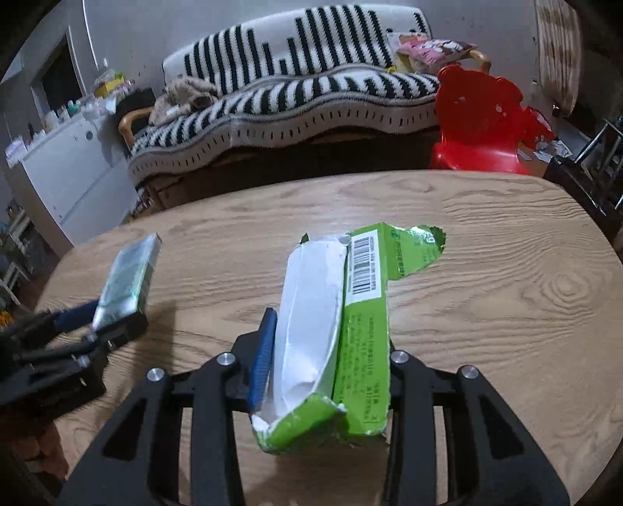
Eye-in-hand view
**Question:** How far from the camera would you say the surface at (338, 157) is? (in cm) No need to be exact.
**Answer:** 83 centimeters

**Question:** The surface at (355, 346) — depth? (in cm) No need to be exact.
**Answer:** 8 centimeters

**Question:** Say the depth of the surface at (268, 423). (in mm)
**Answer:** 66 millimeters

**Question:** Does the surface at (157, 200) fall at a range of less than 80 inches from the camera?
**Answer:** yes

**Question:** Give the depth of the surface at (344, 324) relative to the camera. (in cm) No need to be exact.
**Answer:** 9 centimeters

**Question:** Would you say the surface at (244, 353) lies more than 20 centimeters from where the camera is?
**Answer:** no

